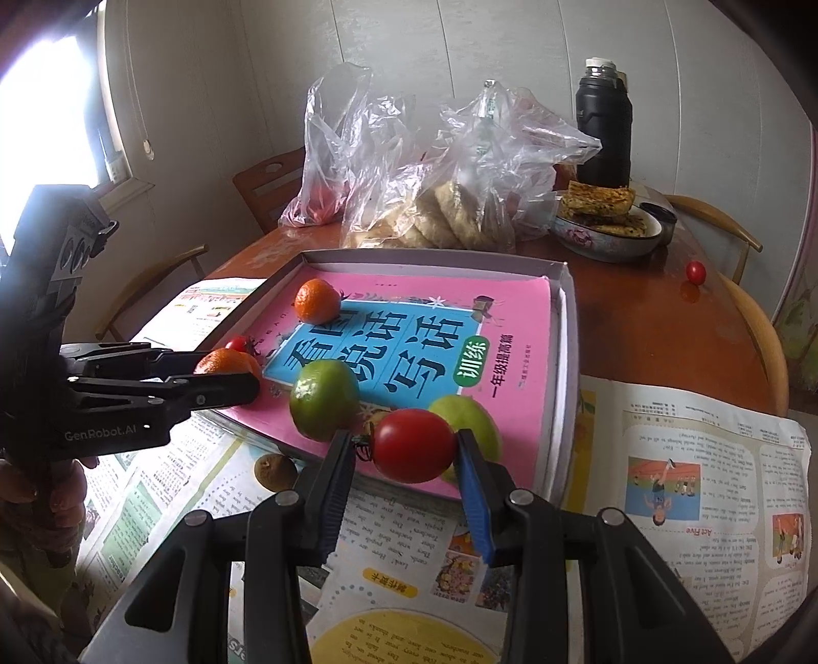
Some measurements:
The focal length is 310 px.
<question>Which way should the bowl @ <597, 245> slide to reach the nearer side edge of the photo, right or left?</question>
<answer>right</answer>
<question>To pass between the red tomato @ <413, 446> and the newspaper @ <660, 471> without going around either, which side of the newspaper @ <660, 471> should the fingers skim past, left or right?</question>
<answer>left</answer>
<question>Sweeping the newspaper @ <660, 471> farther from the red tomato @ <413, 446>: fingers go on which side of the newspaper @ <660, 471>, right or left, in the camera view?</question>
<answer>left</answer>
